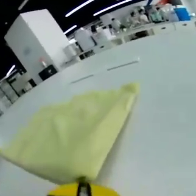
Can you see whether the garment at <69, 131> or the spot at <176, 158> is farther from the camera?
garment at <69, 131>
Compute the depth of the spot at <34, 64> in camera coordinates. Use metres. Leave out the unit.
2.925
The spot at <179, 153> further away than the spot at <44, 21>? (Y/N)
N
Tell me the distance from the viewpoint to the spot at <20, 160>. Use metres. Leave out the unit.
0.198
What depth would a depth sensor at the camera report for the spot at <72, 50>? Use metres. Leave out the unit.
2.615
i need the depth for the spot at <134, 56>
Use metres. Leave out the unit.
0.452
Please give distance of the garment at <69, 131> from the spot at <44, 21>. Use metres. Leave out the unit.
3.553
